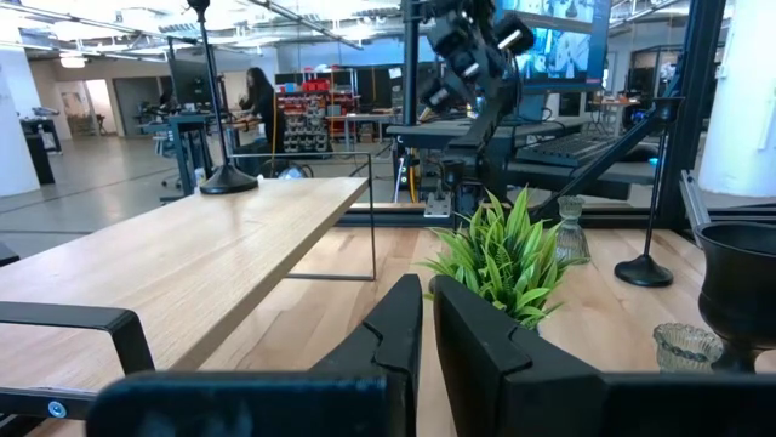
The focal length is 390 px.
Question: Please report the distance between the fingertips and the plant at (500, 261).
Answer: 19cm.

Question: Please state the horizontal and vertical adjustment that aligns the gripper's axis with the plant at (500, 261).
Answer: Right: 7cm, then down: 7cm.

